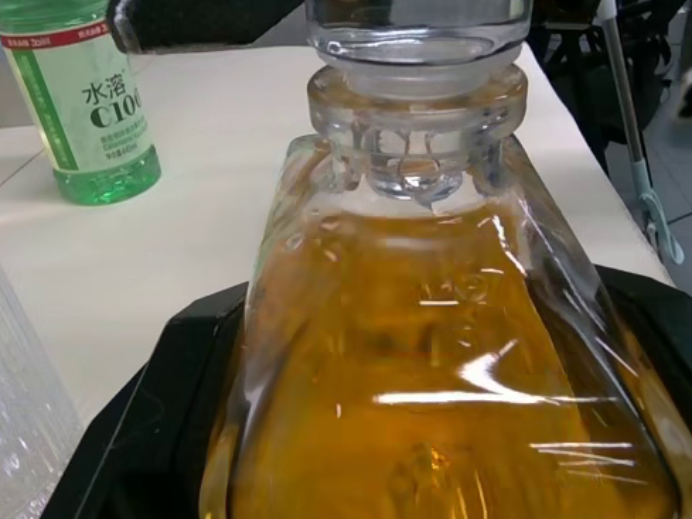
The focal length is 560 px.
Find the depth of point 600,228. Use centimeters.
About 28.4 centimeters.
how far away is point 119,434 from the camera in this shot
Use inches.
About 2.4 inches.
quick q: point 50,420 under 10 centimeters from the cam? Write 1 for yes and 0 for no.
0
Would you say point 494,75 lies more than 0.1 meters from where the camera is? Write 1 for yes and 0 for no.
0
